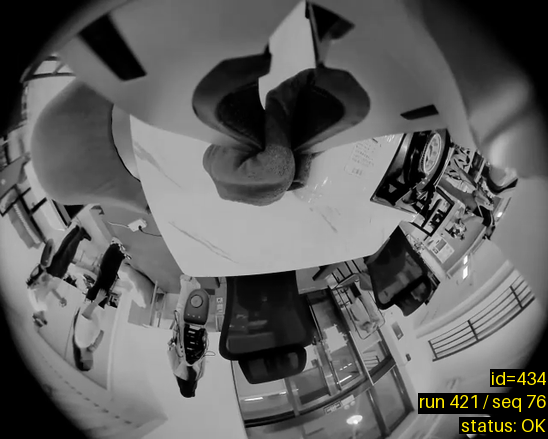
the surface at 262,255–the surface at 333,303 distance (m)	3.537
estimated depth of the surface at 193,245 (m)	0.233
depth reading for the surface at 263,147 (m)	0.075
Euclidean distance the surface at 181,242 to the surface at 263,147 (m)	0.251
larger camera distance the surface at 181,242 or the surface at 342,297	surface at 342,297
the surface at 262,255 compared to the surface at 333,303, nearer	surface at 262,255
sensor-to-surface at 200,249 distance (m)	0.244
